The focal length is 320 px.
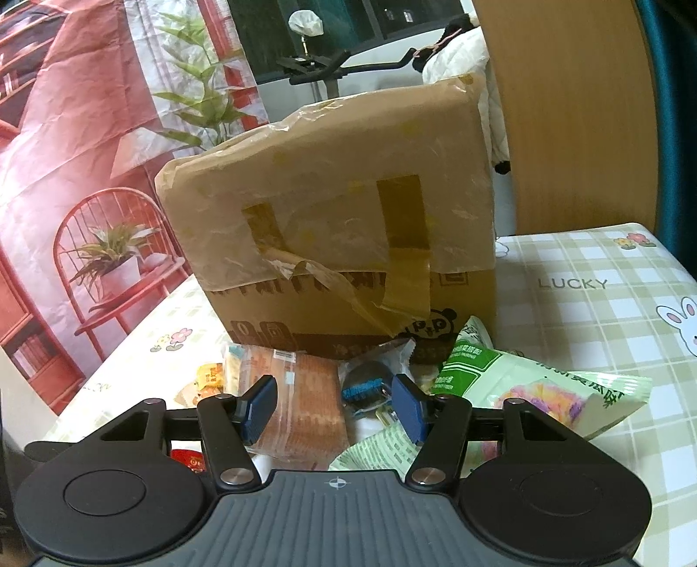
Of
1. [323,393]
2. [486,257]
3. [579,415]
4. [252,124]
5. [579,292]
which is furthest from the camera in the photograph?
[252,124]

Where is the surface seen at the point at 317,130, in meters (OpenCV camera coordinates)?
(-0.012, -0.111, 0.189)

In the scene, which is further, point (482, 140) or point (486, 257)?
point (486, 257)

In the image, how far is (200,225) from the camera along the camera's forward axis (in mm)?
279

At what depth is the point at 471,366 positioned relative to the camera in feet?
0.519

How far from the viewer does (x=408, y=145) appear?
18.0cm

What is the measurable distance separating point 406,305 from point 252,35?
6.236ft

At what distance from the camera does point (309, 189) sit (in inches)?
8.69

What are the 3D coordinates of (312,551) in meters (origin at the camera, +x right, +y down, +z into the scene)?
(-0.004, 0.037, 0.038)

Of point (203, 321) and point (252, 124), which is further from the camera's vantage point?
point (252, 124)

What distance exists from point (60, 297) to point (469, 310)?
1.108 meters

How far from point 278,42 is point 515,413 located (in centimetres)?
205.1

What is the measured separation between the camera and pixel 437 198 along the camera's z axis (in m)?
0.197

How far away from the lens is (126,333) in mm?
943

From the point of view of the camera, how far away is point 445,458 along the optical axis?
0.062 m

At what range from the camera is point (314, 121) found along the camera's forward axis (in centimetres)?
18.6

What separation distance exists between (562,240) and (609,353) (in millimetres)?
234

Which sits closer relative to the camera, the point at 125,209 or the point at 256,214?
the point at 256,214

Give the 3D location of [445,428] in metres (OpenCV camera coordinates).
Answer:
(0.028, 0.032, 0.075)

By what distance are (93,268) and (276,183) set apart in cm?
94.4

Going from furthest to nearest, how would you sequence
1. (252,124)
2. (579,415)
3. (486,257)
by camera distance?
1. (252,124)
2. (486,257)
3. (579,415)

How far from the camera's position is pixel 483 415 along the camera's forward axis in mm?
85

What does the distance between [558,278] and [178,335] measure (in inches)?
21.61
